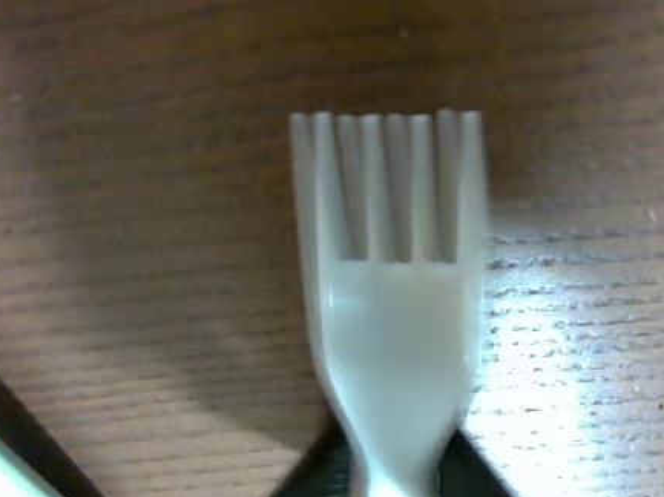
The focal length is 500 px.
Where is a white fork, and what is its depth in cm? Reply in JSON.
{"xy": [391, 217], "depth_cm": 7.1}
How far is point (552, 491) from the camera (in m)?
0.103
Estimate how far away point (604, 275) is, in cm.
7.9
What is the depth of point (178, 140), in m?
0.068
